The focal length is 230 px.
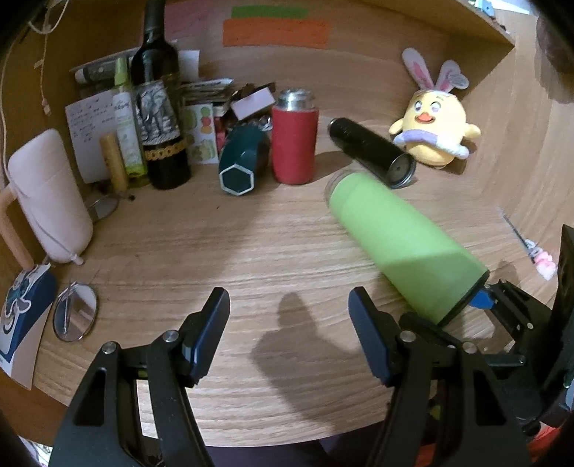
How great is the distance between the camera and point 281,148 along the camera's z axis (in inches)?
10.99

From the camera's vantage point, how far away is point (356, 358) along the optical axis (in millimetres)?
139

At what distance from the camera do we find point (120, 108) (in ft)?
0.730

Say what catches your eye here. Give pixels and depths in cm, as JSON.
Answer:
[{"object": "wooden table", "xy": [253, 246], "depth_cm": 22.3}]

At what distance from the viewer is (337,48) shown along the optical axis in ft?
1.125

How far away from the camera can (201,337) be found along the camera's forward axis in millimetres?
78

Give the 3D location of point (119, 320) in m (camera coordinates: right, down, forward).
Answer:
(-0.146, 0.076, 0.146)

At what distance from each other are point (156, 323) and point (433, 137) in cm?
49.6

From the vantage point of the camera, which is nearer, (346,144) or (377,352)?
(377,352)

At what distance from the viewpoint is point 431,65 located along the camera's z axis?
35.5 centimetres

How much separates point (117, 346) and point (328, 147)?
465mm

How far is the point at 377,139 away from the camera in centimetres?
33.0

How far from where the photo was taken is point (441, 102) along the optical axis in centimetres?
32.3

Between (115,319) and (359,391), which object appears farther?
(115,319)

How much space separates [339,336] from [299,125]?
0.763 feet

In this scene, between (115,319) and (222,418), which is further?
(115,319)

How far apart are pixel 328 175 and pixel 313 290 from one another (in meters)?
0.215

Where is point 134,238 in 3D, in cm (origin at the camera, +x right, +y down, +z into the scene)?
(-17.9, 0.6, 22.3)
